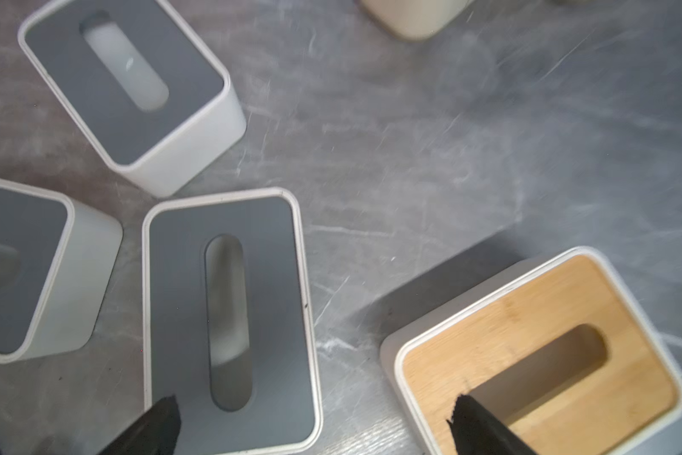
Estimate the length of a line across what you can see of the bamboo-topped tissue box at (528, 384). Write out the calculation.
True span ≈ 17.9 cm
Endpoints: (425, 442), (647, 318)
Span in pixels = √((647 - 425)² + (442 - 318)²) = 254 px
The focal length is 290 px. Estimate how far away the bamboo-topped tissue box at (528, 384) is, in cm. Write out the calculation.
Depth = focal length · true span / span in pixels = 290 · 17.9 / 254 = 20.4 cm
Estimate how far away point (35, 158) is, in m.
0.298
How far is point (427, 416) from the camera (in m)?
0.196
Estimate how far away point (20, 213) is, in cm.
22.5
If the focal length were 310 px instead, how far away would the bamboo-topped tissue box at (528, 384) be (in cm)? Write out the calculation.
Depth = focal length · true span / span in pixels = 310 · 17.9 / 254 = 21.8 cm
